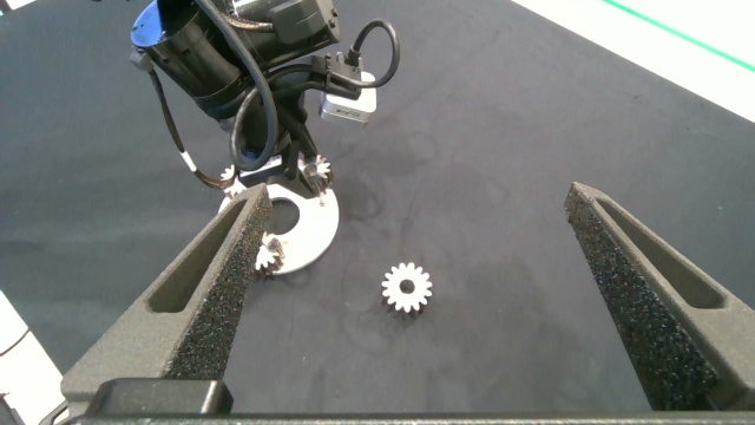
The smaller gear seen at (407, 285) has a width of 1.8 in.
From where the picture was taken, the smaller gear seen at (407, 285) is about 15.9 in away.
